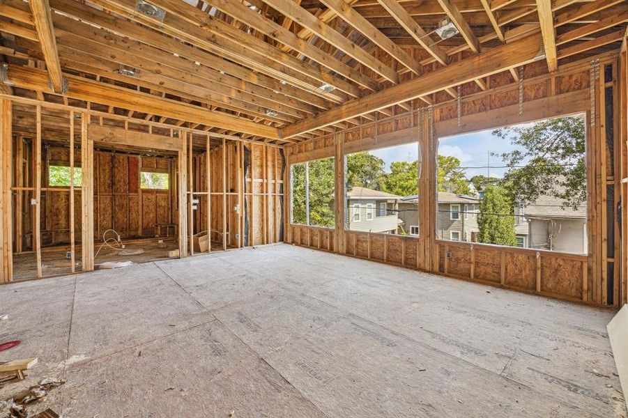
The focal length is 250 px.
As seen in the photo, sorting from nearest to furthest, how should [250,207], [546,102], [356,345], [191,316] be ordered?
[356,345] → [191,316] → [546,102] → [250,207]

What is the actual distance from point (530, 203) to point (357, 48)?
6.36 metres

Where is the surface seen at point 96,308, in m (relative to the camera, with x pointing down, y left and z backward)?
(1.46, 3.17, -3.64)

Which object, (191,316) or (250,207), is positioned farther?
(250,207)

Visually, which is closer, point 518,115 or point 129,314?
point 129,314

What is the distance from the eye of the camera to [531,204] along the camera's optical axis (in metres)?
6.53

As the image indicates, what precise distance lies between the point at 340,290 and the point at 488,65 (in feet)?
14.3

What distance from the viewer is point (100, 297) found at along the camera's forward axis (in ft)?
13.5

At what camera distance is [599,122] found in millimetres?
3760

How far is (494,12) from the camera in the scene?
346cm

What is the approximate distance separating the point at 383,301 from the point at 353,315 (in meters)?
0.75

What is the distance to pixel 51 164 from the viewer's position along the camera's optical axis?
9.20 metres

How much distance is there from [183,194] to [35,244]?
5576 millimetres

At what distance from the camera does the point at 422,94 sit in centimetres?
473

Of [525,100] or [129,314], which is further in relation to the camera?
[525,100]

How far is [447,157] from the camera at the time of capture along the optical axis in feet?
59.7

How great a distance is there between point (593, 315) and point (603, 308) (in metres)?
0.50

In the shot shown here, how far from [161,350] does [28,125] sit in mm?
8964

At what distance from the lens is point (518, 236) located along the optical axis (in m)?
10.9

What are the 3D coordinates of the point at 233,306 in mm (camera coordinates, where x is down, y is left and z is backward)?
(1436, 1186, -3664)

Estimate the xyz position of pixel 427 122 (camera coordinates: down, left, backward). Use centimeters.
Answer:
(-191, -252, -554)

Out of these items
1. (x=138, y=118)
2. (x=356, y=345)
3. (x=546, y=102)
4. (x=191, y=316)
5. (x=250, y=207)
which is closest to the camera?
(x=356, y=345)

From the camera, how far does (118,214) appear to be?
1062 centimetres
